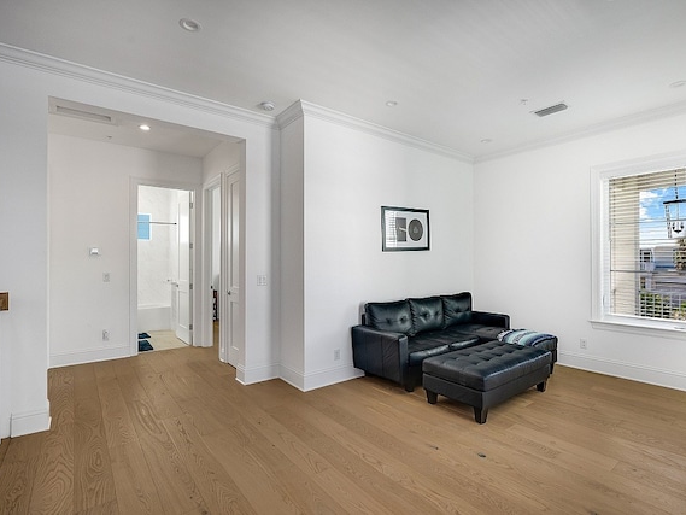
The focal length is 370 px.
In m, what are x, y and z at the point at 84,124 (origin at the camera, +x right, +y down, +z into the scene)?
(-2.94, -1.52, 4.27)

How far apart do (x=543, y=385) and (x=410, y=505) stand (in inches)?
90.7

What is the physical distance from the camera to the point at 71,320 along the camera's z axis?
4.68 meters

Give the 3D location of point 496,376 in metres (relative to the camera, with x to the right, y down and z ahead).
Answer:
(1.23, 0.96, 2.90)

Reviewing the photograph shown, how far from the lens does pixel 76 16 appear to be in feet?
7.65

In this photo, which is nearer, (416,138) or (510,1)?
(510,1)

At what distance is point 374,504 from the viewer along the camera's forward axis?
1.96 metres

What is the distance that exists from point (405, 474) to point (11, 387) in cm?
286

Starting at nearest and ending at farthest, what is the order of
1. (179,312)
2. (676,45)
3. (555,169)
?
(676,45)
(555,169)
(179,312)

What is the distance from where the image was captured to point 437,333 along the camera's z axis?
432cm

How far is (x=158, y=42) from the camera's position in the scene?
260 centimetres

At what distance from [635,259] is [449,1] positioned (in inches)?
139

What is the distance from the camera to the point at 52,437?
2.74 metres

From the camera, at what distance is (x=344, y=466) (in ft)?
7.67

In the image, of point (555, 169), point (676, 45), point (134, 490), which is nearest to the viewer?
point (134, 490)

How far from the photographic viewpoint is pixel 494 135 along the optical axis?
14.8ft

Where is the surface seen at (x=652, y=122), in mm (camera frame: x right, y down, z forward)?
(3276, -1426, 3769)

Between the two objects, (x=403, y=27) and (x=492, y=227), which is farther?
(x=492, y=227)

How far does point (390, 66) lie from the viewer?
294 centimetres

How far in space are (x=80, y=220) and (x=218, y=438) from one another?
3.66 metres

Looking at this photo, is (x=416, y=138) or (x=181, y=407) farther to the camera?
(x=416, y=138)

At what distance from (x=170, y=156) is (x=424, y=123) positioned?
3.67 metres

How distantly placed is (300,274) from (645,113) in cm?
398
